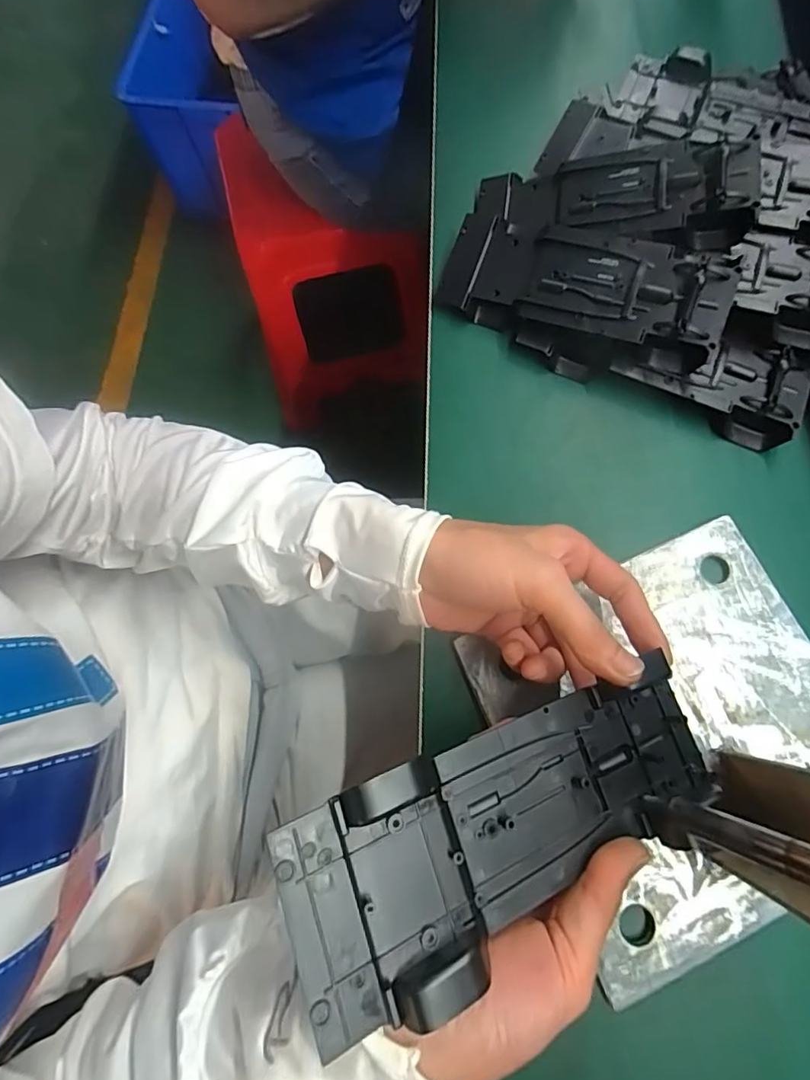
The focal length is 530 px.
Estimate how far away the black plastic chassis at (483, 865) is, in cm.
21.3
